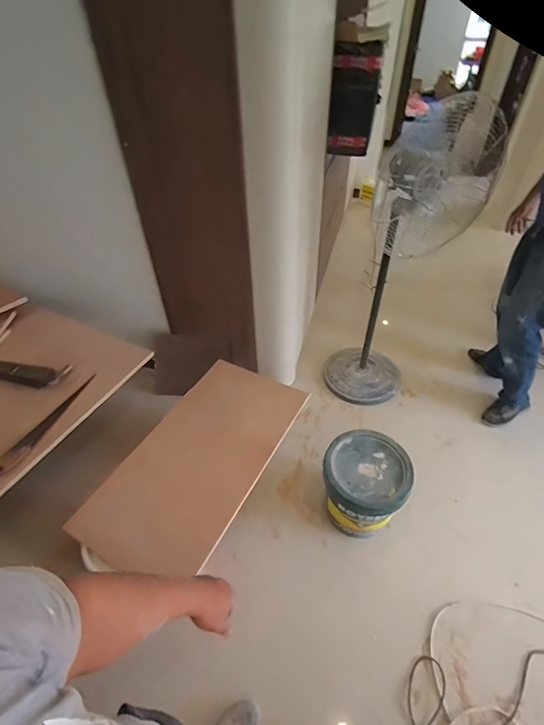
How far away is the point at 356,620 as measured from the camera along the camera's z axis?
1.224 metres

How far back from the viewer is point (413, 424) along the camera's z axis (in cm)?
173.5

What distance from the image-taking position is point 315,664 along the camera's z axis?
1.165m

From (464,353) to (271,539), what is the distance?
4.776ft

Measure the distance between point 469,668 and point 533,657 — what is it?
0.211 metres

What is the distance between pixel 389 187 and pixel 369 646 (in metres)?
1.613

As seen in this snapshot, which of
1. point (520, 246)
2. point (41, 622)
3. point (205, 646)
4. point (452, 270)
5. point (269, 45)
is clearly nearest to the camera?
point (41, 622)

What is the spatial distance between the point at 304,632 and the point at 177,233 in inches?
65.12

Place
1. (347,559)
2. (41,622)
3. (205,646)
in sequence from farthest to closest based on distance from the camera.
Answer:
(347,559), (205,646), (41,622)

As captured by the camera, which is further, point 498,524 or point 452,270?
point 452,270

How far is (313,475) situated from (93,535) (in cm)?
90.1

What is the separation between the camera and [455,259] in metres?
1.921

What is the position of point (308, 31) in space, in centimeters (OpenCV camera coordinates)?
(10.0, -90.6, 101.1)

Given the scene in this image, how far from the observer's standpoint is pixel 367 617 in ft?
4.020

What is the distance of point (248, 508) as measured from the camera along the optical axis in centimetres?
141.3

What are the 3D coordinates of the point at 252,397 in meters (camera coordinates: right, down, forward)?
(-0.071, 0.129, 1.370)

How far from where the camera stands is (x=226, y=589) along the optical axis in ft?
2.056

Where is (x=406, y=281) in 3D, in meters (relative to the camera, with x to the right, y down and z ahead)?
(0.741, -0.446, 2.042)

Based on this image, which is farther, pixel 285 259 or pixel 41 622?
pixel 285 259

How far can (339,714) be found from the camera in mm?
1073

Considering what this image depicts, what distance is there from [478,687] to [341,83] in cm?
223.5

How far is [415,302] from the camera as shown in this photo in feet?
6.802
